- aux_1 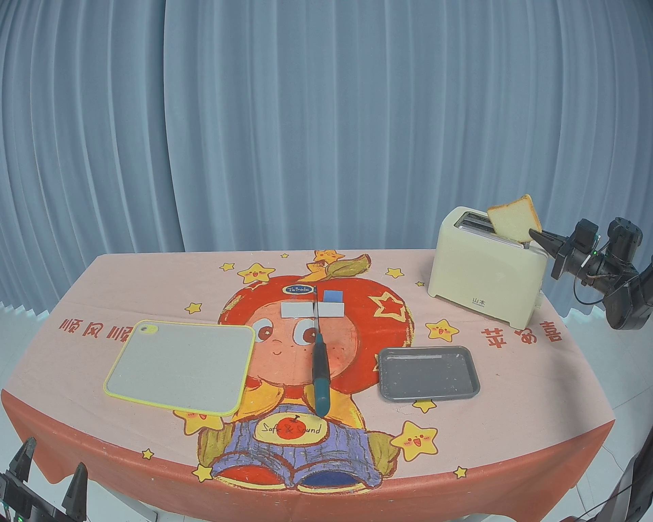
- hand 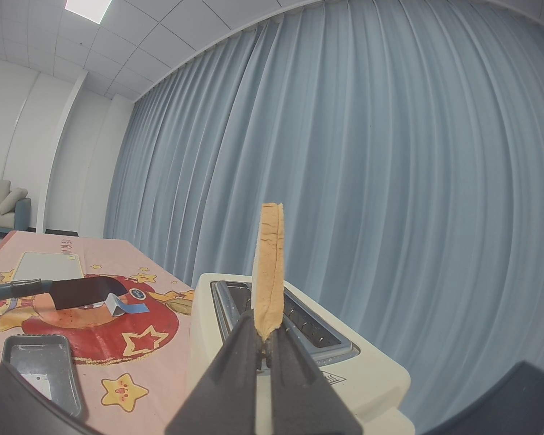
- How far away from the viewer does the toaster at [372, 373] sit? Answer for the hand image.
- 87 mm
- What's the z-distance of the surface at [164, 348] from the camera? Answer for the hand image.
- 244 mm
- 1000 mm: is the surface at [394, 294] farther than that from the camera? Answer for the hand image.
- no
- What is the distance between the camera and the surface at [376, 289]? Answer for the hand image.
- 688 mm
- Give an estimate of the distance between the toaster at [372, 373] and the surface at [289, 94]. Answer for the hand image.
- 1260 mm
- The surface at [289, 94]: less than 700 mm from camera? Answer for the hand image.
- no
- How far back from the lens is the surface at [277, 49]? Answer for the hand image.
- 1145 mm
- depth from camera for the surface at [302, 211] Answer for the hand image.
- 894 mm
